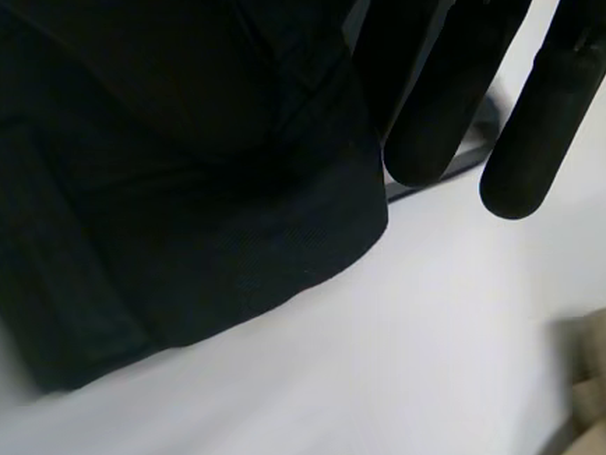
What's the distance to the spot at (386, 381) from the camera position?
approximately 25.1 cm
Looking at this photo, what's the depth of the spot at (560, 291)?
approximately 36.8 cm
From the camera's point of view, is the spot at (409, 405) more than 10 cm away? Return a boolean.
true
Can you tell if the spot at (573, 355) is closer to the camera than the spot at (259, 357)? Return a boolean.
false
